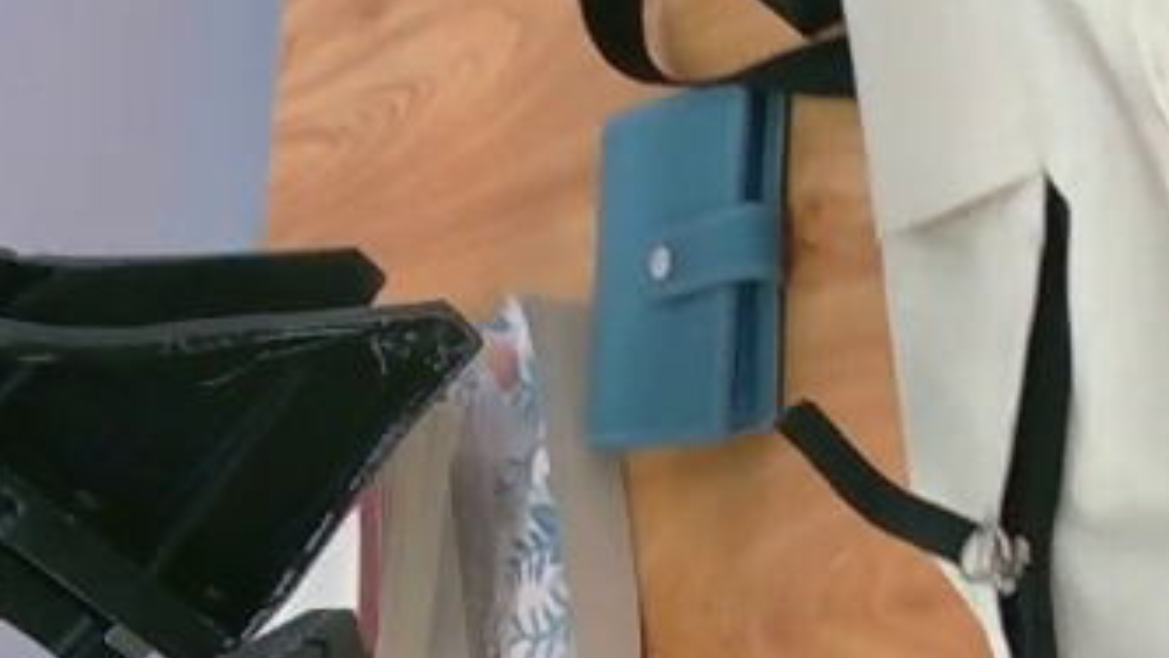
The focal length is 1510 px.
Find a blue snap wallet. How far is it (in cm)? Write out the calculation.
Position in the image: (694, 159)
Endpoints: (683, 441), (696, 92)
Size in the image = sqrt((696 - 683)^2 + (441 - 92)^2) = 349 px
Real size ≈ 10.2 cm
Depth = focal length * real size / size in the image = 1510 * 10.2 / 349 = 44.1 cm
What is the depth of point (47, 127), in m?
0.716
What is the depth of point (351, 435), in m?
0.297
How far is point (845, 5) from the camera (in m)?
0.378
